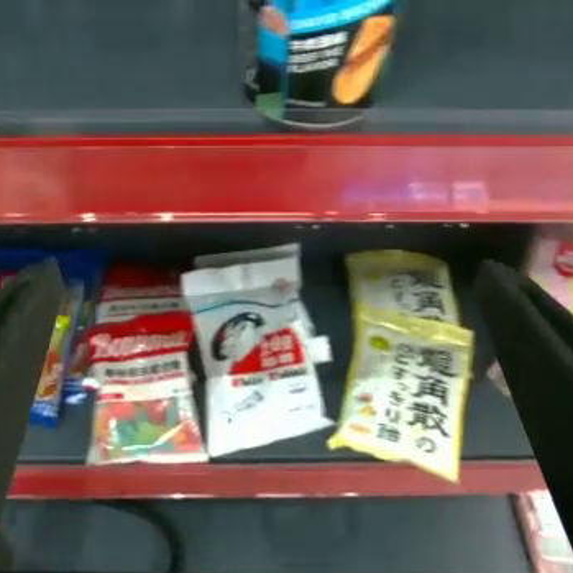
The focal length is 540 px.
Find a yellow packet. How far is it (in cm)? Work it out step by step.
Pixel: (407, 355)
Opposite edges: (348, 378), (463, 405)
Apparent size = √((463 - 348)² + (405 - 378)²) = 118 px
Physical size ≈ 12.5 cm
Depth = focal length × physical size / apparent size = 540 × 12.5 / 118 = 57.2 cm
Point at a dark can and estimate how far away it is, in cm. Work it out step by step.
Pixel: (322, 59)
Opposite edges: (250, 64), (385, 64)
Apparent size = 385 - 250 = 135 px
Physical size ≈ 5.8 cm
Depth = focal length × physical size / apparent size = 540 × 5.8 / 135 = 23.2 cm
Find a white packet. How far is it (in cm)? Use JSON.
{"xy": [252, 343], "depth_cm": 61.3}
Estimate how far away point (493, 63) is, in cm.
27.8
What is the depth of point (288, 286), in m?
0.651
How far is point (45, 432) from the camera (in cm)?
59.2
